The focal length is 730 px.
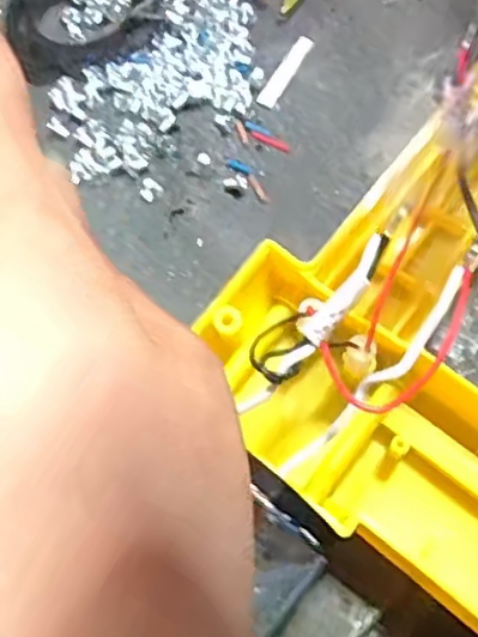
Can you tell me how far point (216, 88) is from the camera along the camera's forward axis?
24.4 cm

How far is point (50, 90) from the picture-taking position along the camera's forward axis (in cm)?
24.6

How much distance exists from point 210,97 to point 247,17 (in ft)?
0.12

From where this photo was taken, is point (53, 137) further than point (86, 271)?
Yes

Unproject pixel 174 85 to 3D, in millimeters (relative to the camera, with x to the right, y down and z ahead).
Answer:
(-23, -81, 246)

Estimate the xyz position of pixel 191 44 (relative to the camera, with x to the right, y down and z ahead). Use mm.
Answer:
(-17, -99, 254)

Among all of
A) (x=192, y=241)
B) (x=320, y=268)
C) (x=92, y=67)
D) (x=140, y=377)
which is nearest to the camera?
(x=140, y=377)

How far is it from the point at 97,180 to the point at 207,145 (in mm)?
38

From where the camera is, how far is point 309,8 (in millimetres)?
254

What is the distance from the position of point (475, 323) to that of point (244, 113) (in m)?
0.10

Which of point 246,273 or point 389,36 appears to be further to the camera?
point 389,36

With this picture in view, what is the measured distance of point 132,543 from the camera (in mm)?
88

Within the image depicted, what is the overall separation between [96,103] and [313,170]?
0.261 ft

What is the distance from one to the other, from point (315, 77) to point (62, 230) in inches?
6.63

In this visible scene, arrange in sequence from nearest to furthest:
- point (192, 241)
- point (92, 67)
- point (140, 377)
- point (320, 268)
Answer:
point (140, 377), point (320, 268), point (192, 241), point (92, 67)

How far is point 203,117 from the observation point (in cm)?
24.2

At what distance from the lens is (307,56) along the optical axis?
0.25m

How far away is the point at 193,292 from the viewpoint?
0.22m

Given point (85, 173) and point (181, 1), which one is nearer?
point (85, 173)

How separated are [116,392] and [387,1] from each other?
0.700ft

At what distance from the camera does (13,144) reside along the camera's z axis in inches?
4.16

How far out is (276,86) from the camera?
0.800 feet

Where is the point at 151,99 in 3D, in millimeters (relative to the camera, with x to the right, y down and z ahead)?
(-30, -76, 245)
